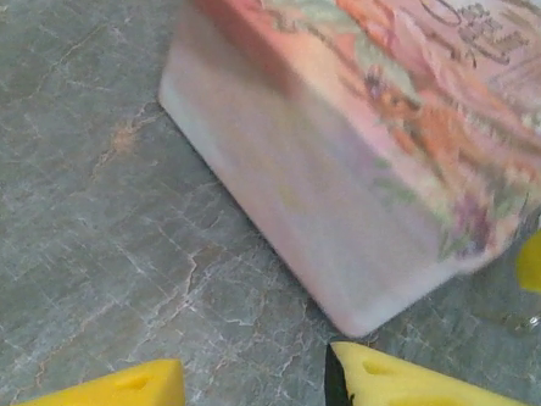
The lateral move that lines the hand up with the small glint at (528, 322) is 0.166 metres right.
Along where the gripper points, the separation between its tips and the small glint at (528, 322) is 0.157 metres.
